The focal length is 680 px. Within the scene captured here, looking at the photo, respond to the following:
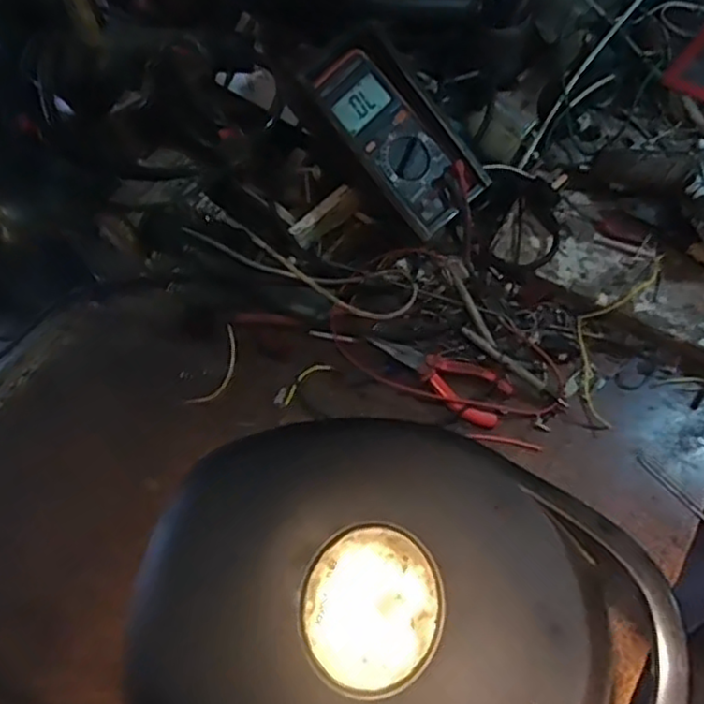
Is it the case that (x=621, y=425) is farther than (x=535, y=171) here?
No

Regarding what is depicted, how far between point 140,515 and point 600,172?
56.8 centimetres

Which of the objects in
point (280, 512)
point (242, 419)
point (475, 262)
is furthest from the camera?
point (475, 262)

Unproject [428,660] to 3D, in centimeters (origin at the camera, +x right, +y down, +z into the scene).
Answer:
(5.1, 20.5, 45.0)

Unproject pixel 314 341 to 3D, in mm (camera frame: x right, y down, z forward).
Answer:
(-37, -10, 656)

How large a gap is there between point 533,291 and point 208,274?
0.329 metres

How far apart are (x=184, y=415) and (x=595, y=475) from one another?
1.265ft

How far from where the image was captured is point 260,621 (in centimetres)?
45.8

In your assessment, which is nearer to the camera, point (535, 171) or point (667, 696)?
point (667, 696)

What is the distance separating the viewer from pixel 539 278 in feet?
2.223

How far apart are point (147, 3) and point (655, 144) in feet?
1.798

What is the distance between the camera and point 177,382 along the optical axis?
2.122 ft

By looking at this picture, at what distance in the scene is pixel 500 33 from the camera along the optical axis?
744 mm

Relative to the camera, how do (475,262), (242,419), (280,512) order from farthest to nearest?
(475,262)
(242,419)
(280,512)

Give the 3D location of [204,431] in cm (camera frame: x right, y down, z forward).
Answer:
(-13.8, 7.4, 63.0)

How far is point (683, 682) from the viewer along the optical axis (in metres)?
0.415

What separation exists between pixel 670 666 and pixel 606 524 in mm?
98

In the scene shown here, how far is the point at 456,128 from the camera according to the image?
690 millimetres

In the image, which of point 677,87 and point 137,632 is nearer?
point 137,632

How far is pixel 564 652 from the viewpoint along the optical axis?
458 mm

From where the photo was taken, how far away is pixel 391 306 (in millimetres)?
672

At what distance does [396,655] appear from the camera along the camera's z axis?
45.1 centimetres

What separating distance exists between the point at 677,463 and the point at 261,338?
0.410m
